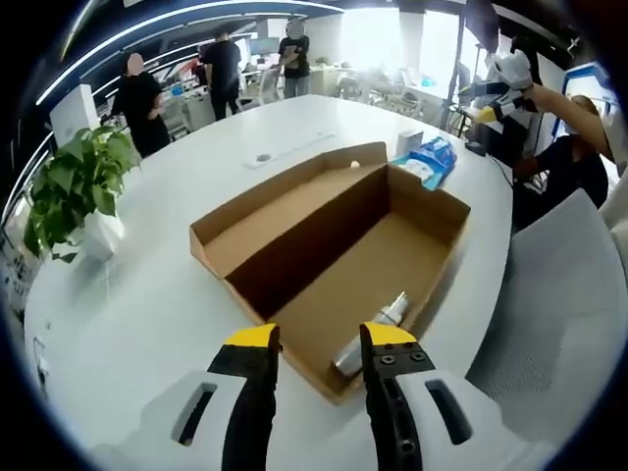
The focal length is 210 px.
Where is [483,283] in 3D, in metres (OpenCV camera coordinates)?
(0.263, 0.080, 0.254)

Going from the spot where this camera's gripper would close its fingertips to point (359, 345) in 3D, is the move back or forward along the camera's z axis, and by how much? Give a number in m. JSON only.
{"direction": "forward", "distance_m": 0.065}

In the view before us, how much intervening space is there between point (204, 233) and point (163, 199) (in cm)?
26.8

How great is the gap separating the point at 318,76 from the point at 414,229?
161.40 inches

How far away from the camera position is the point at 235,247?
23.0 cm

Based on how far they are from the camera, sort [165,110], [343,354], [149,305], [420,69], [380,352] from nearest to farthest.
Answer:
[380,352], [343,354], [149,305], [165,110], [420,69]

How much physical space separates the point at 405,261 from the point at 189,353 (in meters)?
0.332

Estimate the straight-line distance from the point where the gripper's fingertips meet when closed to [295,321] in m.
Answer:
0.127

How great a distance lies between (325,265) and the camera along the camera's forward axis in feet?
0.942

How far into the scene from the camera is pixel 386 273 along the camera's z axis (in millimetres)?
277

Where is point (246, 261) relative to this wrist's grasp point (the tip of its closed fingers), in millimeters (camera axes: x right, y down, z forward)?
(-70, -23, 68)

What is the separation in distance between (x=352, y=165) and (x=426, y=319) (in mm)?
290

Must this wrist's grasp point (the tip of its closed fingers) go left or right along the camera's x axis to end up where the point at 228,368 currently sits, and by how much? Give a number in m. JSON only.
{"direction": "left", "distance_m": 0.033}

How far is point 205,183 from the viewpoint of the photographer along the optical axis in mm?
442

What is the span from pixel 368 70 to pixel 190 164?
4005 mm

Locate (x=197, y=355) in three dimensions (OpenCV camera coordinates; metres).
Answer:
(-0.159, 0.157, 0.197)

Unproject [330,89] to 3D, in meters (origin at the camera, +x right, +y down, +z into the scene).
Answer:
(0.176, -2.893, 3.435)

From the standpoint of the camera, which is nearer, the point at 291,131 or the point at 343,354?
the point at 343,354

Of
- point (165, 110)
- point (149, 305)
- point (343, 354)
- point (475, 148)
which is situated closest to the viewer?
point (343, 354)

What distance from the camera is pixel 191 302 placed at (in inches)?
9.71

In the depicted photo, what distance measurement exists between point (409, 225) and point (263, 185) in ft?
0.862

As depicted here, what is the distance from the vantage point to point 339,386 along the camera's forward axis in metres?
0.181

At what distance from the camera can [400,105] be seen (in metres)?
3.007

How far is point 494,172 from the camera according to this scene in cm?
49.4

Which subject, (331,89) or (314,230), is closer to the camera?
(314,230)

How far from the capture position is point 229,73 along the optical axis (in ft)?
5.783

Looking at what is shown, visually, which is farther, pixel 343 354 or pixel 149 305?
pixel 149 305
